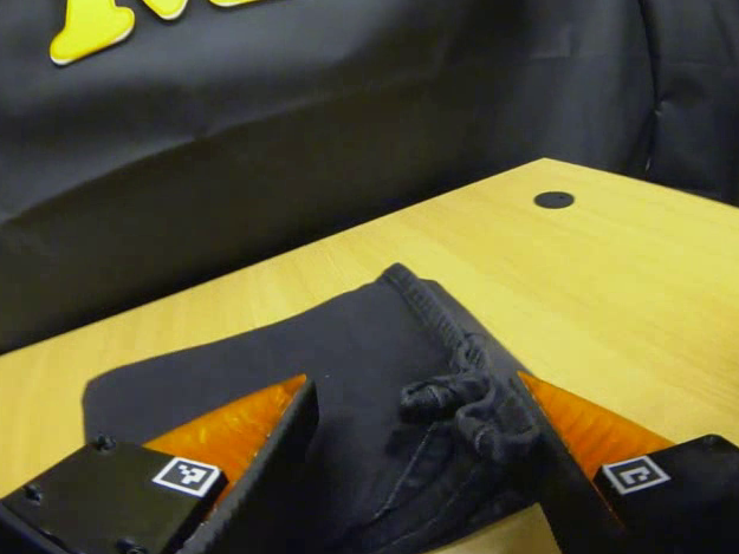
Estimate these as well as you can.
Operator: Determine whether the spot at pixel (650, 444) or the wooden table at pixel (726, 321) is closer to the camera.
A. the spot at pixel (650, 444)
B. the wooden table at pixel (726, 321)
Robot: A
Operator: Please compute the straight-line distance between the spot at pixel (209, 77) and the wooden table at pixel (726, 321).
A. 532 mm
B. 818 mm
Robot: A
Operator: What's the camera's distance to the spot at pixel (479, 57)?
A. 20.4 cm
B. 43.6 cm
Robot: B
